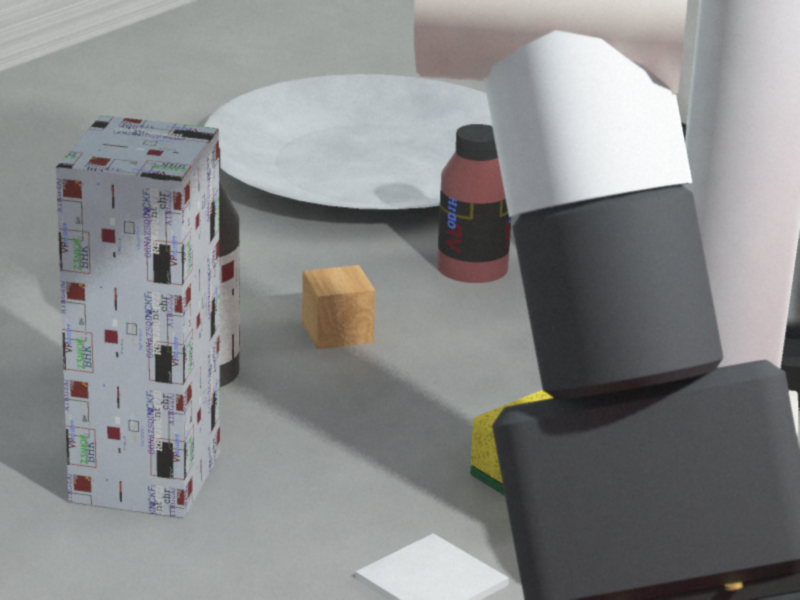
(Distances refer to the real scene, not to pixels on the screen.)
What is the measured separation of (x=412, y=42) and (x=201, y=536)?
29.95 inches

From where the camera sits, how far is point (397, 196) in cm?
161.6

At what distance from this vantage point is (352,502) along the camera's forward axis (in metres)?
1.26

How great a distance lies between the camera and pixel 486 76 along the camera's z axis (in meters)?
0.68

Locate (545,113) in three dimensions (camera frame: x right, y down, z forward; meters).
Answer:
(0.041, -0.053, 0.662)

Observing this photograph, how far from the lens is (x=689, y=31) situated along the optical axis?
1945 mm

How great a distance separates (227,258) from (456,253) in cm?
21.2

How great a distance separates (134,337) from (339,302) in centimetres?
23.4

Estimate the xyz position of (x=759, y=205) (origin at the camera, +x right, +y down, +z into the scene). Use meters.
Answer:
(0.156, -0.041, 1.009)

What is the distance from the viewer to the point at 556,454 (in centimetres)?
67.3

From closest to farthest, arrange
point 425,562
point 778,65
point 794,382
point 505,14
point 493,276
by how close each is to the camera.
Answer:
point 505,14
point 778,65
point 425,562
point 794,382
point 493,276

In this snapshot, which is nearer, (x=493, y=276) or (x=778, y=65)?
(x=778, y=65)

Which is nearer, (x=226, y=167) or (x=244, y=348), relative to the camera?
(x=244, y=348)

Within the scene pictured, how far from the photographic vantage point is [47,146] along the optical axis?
5.528 ft

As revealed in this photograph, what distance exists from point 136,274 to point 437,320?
1.049 ft

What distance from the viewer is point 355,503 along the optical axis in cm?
126.2

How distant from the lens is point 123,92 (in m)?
1.78

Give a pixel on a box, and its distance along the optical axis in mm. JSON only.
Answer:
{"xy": [140, 313], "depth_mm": 1192}

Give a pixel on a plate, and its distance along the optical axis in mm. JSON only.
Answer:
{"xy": [348, 138], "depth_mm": 1706}
